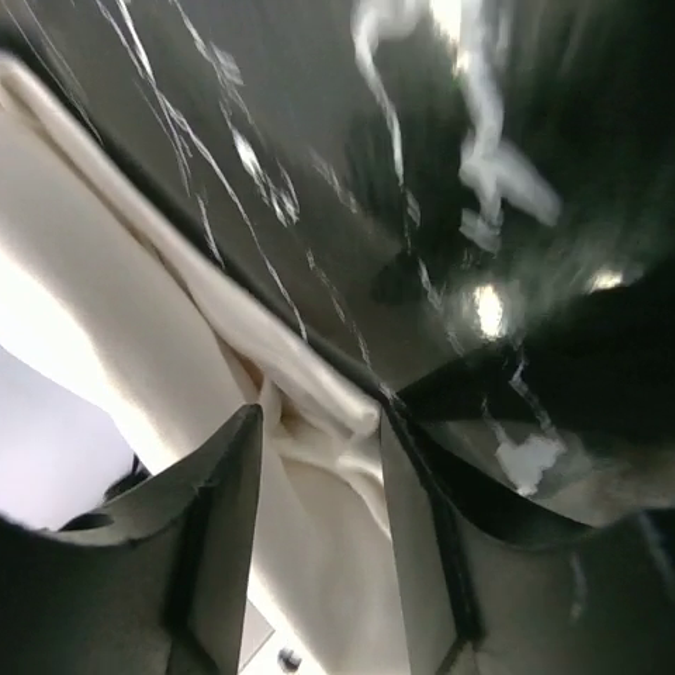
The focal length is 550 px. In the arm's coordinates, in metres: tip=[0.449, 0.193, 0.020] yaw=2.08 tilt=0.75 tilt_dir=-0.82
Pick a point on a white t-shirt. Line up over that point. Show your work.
White t-shirt: at (308, 408)
Where the gripper would land: (341, 394)
Offset right in the image ≈ -0.010 m
Offset up in the image ≈ -0.017 m
Image right, in the arm's axes = (cos(yaw), sin(yaw)) = (cos(2.08), sin(2.08)) = (-0.487, 0.873)
Image up, in the arm's axes = (-sin(yaw), cos(yaw)) = (-0.873, -0.487)
Move = offset right * image right + offset up * image up = -0.010 * (-0.487, 0.873) + (-0.017) * (-0.873, -0.487) = (0.020, 0.000) m
Target = tip + move = (0.449, 0.193) + (0.020, 0.000) = (0.469, 0.193) m
Distance to move = sqrt(0.020^2 + 0.000^2) = 0.02000 m
Lined up before moving (within 0.02 m)? 0.02000 >= 0.02, so no
